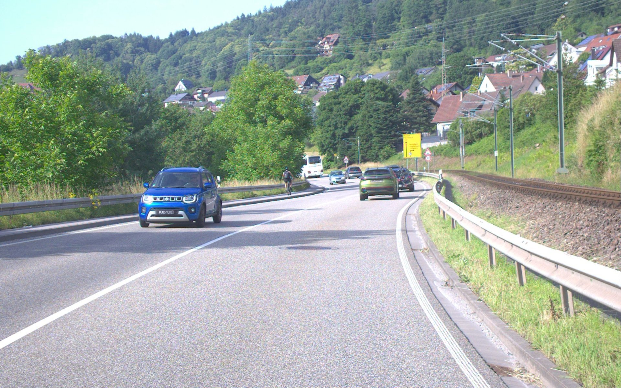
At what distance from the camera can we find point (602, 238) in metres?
15.8

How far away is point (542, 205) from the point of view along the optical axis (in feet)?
76.7

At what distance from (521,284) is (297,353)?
186 inches

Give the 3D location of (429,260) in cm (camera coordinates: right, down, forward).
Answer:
(192, 111, 1760)

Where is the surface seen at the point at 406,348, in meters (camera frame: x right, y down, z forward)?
(0.81, 1.30, 9.17)

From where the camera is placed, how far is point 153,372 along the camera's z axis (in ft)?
26.4

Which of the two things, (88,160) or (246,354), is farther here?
(88,160)

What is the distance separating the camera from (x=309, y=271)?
1558cm

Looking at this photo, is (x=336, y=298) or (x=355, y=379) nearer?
(x=355, y=379)

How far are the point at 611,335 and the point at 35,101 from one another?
29516 millimetres

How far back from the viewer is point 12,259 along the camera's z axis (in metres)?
16.8

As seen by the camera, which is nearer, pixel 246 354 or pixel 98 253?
pixel 246 354

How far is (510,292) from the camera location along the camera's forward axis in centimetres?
1200

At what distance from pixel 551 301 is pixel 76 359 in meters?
4.80

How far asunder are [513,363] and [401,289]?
15.5 ft

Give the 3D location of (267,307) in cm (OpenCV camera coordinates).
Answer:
(-43, 124, 1176)

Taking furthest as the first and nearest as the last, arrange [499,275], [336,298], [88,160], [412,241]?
[88,160] > [412,241] > [499,275] > [336,298]

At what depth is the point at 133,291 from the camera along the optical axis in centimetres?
1292

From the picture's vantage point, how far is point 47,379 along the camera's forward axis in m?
7.68

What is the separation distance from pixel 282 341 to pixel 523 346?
2.02m

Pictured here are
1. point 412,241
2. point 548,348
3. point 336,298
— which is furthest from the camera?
point 412,241

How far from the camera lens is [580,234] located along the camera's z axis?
56.2 ft

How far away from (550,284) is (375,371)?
484 cm
